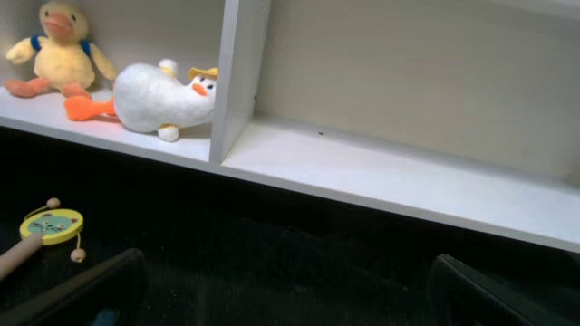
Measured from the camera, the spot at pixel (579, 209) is 41 centimetres away.
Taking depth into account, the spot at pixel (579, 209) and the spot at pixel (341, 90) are 37 centimetres apart.
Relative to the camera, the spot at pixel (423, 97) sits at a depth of 45 centimetres.
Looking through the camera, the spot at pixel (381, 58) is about 43 centimetres away.
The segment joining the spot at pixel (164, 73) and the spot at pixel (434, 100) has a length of 38 centimetres.
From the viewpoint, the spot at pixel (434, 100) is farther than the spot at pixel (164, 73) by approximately 12 centimetres.
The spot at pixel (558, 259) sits 42 centimetres from the camera.
